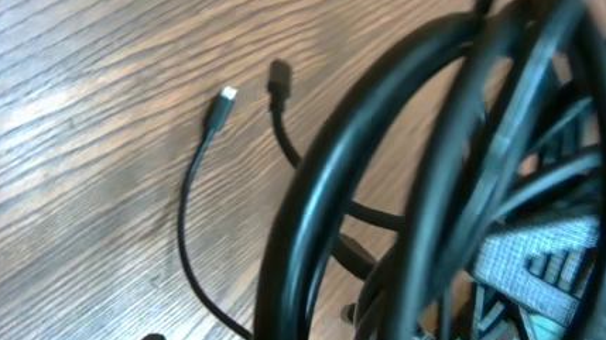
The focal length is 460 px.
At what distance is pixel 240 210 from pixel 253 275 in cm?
4.9

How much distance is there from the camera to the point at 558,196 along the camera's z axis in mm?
142

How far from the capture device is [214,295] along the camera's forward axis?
304mm

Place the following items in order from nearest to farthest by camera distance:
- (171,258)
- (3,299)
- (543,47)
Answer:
(543,47) < (3,299) < (171,258)

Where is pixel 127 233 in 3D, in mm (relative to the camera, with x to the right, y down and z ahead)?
(-105, 38, 268)

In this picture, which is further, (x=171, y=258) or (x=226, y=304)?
(x=226, y=304)

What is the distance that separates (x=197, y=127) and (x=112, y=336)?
0.138 meters

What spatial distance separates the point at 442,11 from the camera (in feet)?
1.491

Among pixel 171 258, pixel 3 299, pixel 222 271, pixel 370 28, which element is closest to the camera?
pixel 3 299

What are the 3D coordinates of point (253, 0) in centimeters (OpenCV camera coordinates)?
(-3.5, -11.6, 32.2)

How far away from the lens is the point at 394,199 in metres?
0.417

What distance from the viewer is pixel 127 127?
0.268 metres

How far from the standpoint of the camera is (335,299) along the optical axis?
37.3 centimetres

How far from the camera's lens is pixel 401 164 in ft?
1.382

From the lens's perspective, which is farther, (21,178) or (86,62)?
(86,62)

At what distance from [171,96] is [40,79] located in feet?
0.242

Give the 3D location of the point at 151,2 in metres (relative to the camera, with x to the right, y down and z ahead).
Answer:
(-0.091, -0.101, 0.278)

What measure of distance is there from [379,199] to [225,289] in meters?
0.163

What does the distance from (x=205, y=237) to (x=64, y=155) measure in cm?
10.1

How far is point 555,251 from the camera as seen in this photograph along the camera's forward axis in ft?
0.450

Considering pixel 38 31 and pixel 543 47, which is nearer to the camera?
pixel 543 47

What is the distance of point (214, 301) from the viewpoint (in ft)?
0.998

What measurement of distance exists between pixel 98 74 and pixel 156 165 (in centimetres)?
6.2
